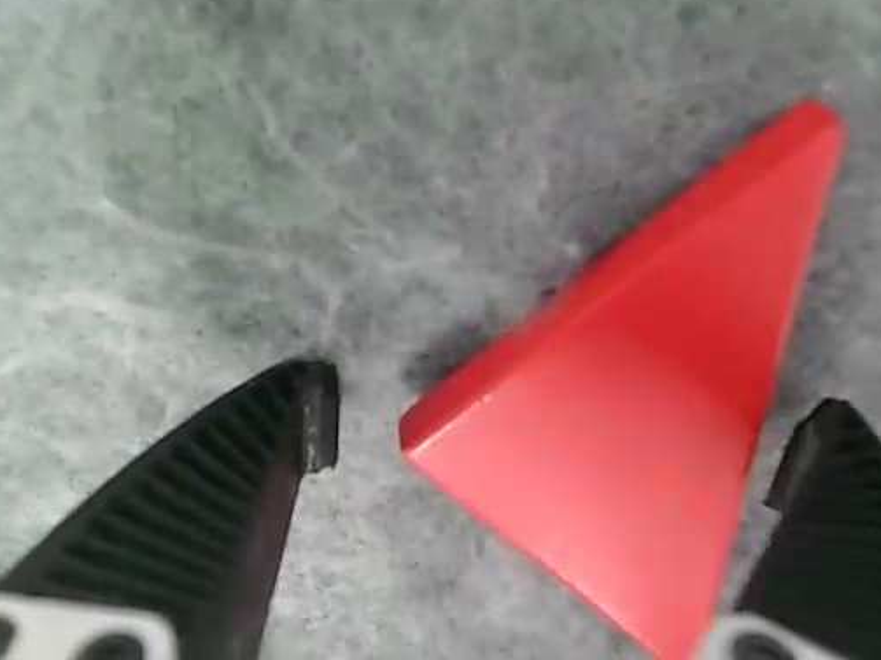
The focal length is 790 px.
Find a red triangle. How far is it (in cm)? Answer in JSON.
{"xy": [596, 436], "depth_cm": 11.1}
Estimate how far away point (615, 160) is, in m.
0.101
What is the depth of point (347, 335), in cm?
11.4
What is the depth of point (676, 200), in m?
0.102
